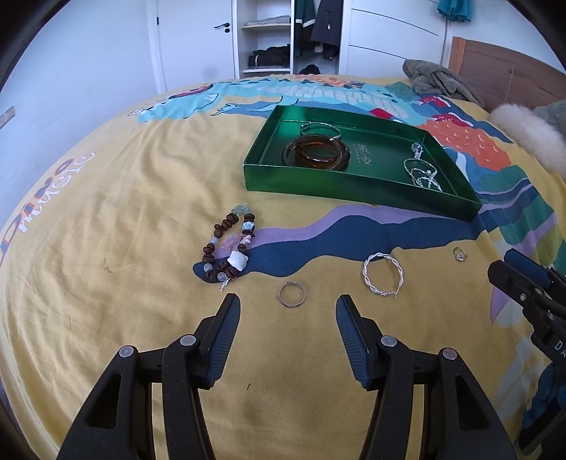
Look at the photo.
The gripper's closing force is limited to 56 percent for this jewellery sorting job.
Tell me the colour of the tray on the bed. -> The tray is green.
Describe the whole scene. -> A bed with a yellow and colourful patterned cover has several pieces of jewellery laid out on it, including a beaded bracelet and some rings or bangles. A tray holding more jewellery sits behind them, and black gripper fingers reach in from the bottom of the view. In the background there are white doors and an open wardrobe with shelves and hanging clothes.
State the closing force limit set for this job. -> The closing force limit is 56 percent.
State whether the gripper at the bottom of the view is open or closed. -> It is open.
The spot at pixel column 217, row 230 — depth in centimeters? Use a full sentence. -> The spot at pixel column 217, row 230 has a depth from the camera of 19.4 cm.
Estimate depth: the bedspread seen at column 106, row 230. In centimeters, please. Use a full sentence. -> The range from the camera to the bedspread seen at column 106, row 230 is 19.6 cm.
